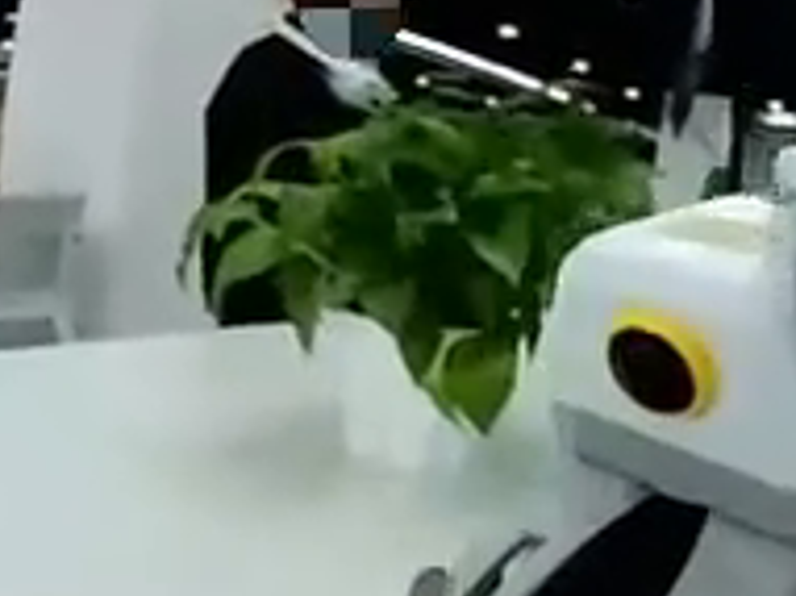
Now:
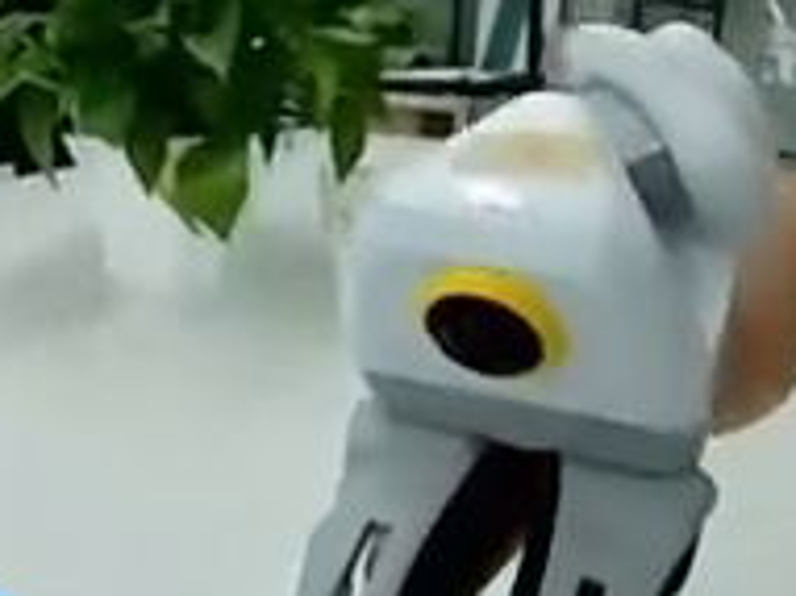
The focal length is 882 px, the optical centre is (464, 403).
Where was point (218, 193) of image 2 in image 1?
[483, 388]
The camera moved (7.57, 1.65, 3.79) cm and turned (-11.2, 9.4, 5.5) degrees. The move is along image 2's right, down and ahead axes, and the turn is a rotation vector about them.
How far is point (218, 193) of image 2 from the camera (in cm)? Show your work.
In image 1: (483, 388)
Lens distortion: too large to triangulate
Estimated depth ~ 59.5 cm
